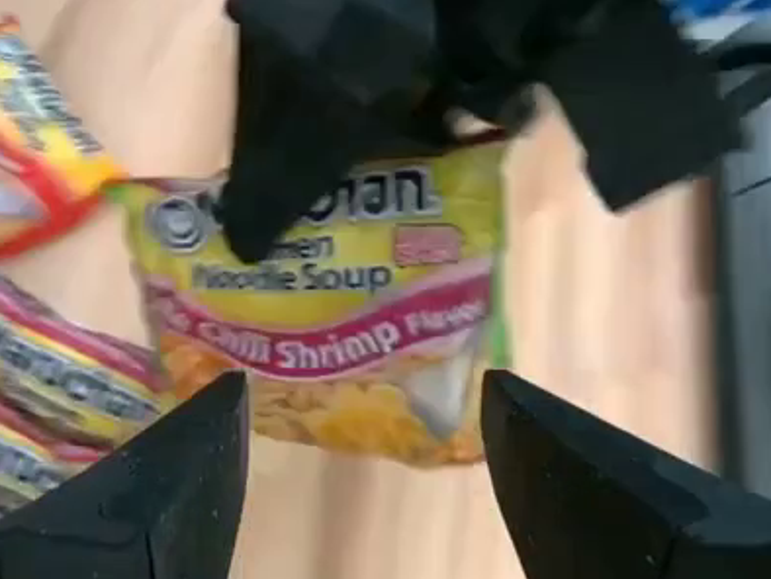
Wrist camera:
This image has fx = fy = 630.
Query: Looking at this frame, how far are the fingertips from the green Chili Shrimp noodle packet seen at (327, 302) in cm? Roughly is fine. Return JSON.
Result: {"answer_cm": 8}
